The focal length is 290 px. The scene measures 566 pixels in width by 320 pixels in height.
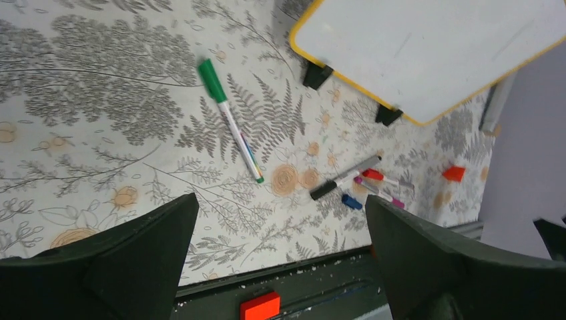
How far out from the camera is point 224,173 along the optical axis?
0.307 metres

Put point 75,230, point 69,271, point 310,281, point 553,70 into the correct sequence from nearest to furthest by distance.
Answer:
point 69,271
point 75,230
point 310,281
point 553,70

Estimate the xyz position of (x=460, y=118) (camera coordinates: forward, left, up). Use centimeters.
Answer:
(58.8, -36.5, 9.3)

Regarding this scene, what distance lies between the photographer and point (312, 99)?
1.169 feet

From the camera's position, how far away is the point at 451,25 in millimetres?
299

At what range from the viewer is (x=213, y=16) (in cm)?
27.1

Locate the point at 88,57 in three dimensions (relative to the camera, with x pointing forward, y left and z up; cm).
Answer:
(22.2, 15.4, 8.3)

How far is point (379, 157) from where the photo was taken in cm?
44.5

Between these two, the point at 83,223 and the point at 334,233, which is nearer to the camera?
the point at 83,223

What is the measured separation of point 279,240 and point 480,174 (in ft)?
1.959

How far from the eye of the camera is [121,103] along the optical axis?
24.1 centimetres

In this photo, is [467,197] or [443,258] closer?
[443,258]

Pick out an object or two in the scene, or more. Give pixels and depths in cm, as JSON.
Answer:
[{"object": "whiteboard", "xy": [427, 47], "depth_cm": 32.4}, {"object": "green-capped marker", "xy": [230, 120], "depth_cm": 29.0}]

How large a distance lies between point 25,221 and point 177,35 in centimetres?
19.3

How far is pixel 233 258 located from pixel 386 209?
0.255 metres

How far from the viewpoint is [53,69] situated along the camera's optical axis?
21.2 cm

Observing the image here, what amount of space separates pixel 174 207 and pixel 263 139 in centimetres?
21.6

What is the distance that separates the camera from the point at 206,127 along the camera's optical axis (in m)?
0.287
